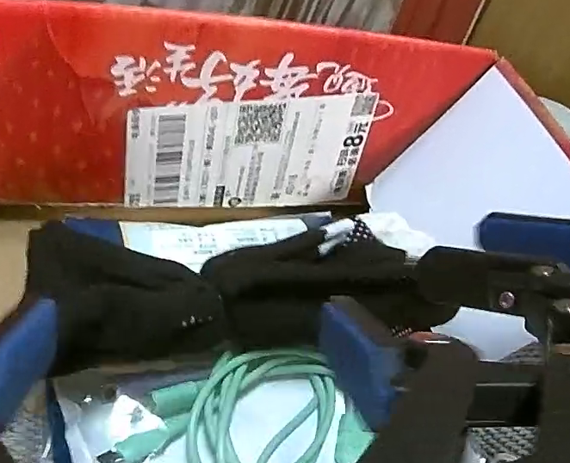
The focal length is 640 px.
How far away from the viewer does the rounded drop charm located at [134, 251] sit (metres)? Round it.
I don't see the rounded drop charm anywhere in the frame.
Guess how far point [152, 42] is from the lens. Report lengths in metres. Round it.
0.26 metres
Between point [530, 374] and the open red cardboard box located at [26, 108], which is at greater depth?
the open red cardboard box located at [26, 108]
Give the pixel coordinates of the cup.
I can't see the cup here.
